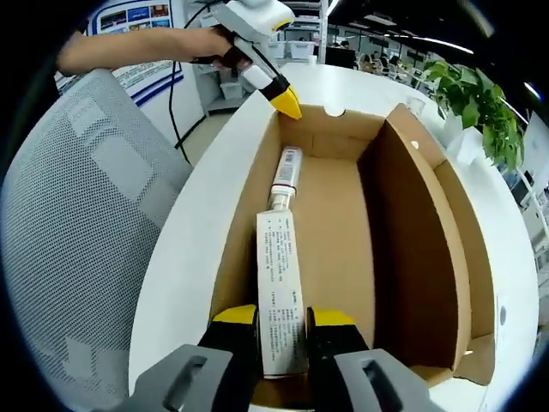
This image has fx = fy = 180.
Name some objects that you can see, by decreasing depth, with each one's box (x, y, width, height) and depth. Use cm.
1. white plastic bottle: [269, 147, 34, 63], 19.8 cm
2. brown cardboard box: [211, 105, 282, 304], 17.6 cm

